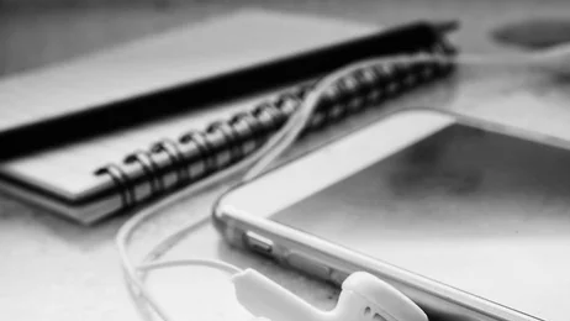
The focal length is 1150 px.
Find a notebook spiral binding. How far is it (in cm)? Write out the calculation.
Position in the image: (260, 127)
Opposite edges: (115, 184), (453, 53)
Size in the image = sqrt((453 - 115)^2 + (184 - 53)^2) = 362 px
True size: about 9.4 cm
Depth = focal length * true size / size in the image = 1150 * 9.4 / 362 = 29.9 cm
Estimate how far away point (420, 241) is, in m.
0.243
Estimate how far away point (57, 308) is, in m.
0.243
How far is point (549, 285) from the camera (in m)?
0.227
